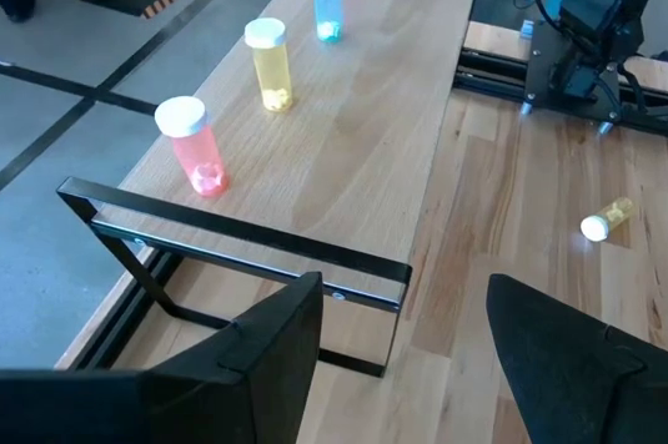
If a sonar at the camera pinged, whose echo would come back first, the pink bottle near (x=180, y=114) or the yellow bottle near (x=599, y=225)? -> the pink bottle
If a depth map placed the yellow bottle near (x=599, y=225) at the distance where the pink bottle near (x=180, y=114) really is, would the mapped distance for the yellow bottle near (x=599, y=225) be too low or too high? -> too low
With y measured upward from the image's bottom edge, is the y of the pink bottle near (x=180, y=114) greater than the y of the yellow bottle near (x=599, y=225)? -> yes
